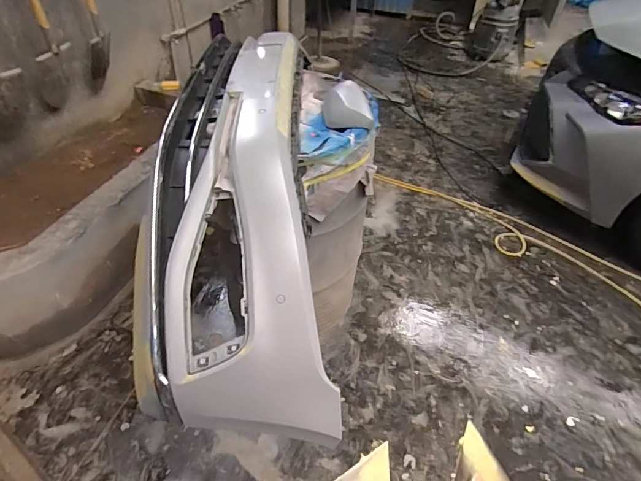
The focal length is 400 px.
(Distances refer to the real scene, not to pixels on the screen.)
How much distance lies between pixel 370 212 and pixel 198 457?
4.785 ft

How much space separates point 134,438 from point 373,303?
1.054m

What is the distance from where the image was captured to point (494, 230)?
216.4 centimetres

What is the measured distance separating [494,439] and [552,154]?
4.678 feet

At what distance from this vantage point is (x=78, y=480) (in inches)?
49.71

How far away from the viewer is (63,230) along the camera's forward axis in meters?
1.519

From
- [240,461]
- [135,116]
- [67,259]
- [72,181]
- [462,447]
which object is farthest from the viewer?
[135,116]

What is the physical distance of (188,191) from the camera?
923 mm

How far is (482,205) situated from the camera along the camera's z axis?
7.806ft

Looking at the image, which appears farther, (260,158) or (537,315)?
(537,315)

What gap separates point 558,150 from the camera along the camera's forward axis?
6.559 ft

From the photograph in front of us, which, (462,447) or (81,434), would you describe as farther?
(81,434)

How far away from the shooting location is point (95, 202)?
5.371 feet

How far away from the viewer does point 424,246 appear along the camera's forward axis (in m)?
2.080

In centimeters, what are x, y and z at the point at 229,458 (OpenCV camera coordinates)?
(-29.8, 71.1, 130.1)

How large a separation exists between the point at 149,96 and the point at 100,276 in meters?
1.353

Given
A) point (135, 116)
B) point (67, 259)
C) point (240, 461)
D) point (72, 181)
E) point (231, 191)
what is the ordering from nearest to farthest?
point (231, 191)
point (240, 461)
point (67, 259)
point (72, 181)
point (135, 116)

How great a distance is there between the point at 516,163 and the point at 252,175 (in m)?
1.872

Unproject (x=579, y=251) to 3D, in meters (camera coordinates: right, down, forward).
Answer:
(1.326, 0.058, 2.042)

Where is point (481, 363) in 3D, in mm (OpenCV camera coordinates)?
(644, 491, 1591)

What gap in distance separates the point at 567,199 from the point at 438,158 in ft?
2.898

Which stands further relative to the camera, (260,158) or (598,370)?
(598,370)

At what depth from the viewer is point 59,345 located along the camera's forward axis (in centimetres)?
161.5
